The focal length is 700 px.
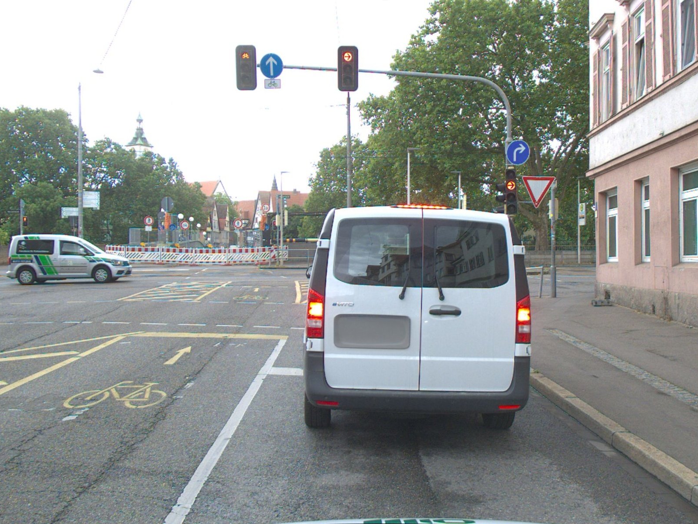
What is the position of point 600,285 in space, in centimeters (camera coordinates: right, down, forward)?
(632, 55, 1739)

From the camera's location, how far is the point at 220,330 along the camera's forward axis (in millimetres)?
13693

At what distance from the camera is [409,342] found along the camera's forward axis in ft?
17.1

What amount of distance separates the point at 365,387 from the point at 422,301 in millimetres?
726

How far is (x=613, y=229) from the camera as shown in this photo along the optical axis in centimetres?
1644

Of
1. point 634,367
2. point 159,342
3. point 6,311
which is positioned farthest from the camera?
point 6,311

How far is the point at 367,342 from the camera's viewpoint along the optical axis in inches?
201

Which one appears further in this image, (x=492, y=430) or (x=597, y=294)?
(x=597, y=294)

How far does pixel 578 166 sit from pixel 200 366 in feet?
42.8

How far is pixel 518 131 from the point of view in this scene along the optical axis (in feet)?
138

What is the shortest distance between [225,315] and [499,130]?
35008 millimetres

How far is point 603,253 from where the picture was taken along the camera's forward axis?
15817 mm

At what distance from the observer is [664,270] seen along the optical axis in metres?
13.7

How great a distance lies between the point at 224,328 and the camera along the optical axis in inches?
555

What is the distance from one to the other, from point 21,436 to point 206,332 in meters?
7.13

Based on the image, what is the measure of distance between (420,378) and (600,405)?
2.72 m

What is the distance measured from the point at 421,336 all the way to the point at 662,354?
7000 mm

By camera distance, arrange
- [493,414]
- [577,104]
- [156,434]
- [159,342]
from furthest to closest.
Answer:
[577,104] → [159,342] → [156,434] → [493,414]

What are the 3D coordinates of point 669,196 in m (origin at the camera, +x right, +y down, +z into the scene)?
(6.38, -1.25, 13.72)

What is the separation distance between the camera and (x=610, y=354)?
10796 mm

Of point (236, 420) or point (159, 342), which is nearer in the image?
point (236, 420)

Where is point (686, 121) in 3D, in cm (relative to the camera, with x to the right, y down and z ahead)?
(613, -243, 1252)

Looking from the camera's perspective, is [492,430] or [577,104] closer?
[492,430]
